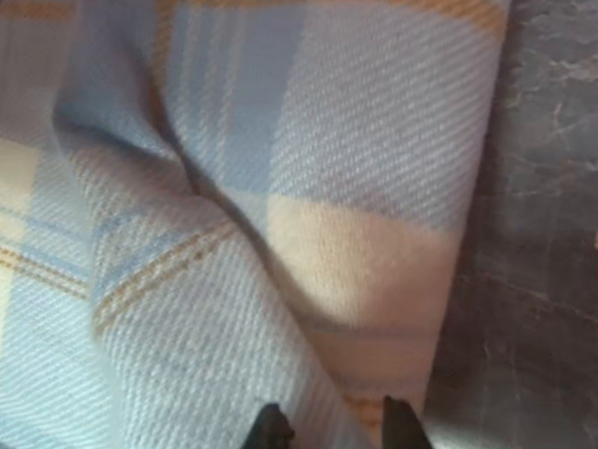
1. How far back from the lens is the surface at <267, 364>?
11.6 cm
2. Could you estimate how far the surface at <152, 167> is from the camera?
14.2 cm
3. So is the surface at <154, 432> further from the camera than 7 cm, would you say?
yes
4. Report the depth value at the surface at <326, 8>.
12.6 cm
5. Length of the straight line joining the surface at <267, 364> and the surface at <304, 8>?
8.9 cm
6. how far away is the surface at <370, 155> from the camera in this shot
12.4 cm
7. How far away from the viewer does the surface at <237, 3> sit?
13.7 cm
